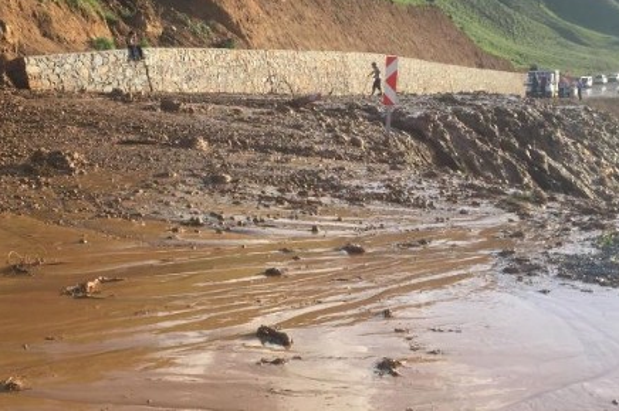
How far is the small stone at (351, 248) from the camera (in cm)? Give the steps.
Edge pixels: (340, 249), (365, 249)
Real size ≈ 25.8 cm
Apparent size = 365 − 340 = 25 px
Focal length ≈ 810 px
Depth = focal length × real size / apparent size = 810 × 25.8 / 25 = 835.9 cm
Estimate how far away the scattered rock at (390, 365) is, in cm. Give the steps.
Edge pixels: (376, 362), (403, 366)
Real size ≈ 18.3 cm
Apparent size = √((403 − 376)² + (366 − 362)²) = 27 px
Depth = focal length × real size / apparent size = 810 × 18.3 / 27 = 549.0 cm
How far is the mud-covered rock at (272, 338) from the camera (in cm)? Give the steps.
Edge pixels: (255, 333), (292, 340)
Real size ≈ 27.0 cm
Apparent size = √((292 − 255)² + (340 − 333)²) = 38 px
Depth = focal length × real size / apparent size = 810 × 27.0 / 38 = 575.5 cm
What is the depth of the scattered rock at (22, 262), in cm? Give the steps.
Edge pixels: (7, 255), (45, 262)
Real size ≈ 33.3 cm
Apparent size = √((45 − 7)² + (262 − 255)²) = 39 px
Depth = focal length × real size / apparent size = 810 × 33.3 / 39 = 691.6 cm
